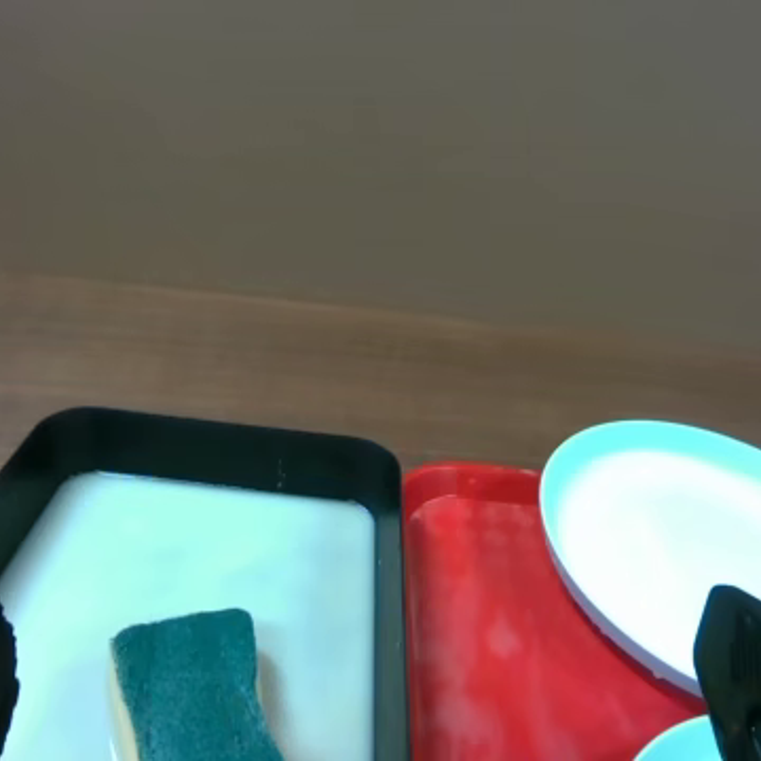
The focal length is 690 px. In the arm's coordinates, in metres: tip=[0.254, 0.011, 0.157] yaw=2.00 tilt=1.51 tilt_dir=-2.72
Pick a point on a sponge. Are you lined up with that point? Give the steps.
Sponge: pixel (189, 717)
Going straight down, the gripper lands: below the image
Offset right in the image ≈ -0.039 m
Offset up in the image ≈ 0.079 m
Image right, in the arm's axes = (cos(yaw), sin(yaw)) = (cos(2.00), sin(2.00)) = (-0.416, 0.909)
Image up, in the arm's axes = (-sin(yaw), cos(yaw)) = (-0.909, -0.416)
Move = offset right × image right + offset up × image up = -0.039 × (-0.416, 0.909) + 0.079 × (-0.909, -0.416) = (-0.056, -0.068) m
New position = tip + move = (0.254, 0.011) + (-0.056, -0.068) = (0.198, -0.057) m
Length of the move = √((-0.056)² + (-0.068)²) = 0.088 m
Lined up (within 0.02 m)? 0.088 ≥ 0.02, so no
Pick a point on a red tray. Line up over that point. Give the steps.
Red tray: pixel (527, 688)
Going straight down, the gripper lands: below the image
Offset right in the image ≈ 0.094 m
Offset up in the image ≈ 0.121 m
Image right, in the arm's axes = (cos(yaw), sin(yaw)) = (cos(2.00), sin(2.00)) = (-0.416, 0.909)
Image up, in the arm's axes = (-sin(yaw), cos(yaw)) = (-0.909, -0.416)
Move = offset right × image right + offset up × image up = 0.094 × (-0.416, 0.909) + 0.121 × (-0.909, -0.416) = (-0.149, 0.035) m
New position = tip + move = (0.254, 0.011) + (-0.149, 0.035) = (0.105, 0.046) m
Length of the move = √((-0.149)² + 0.035²) = 0.153 m
Lined up before the move (within 0.02 m)? 0.153 ≥ 0.02, so no
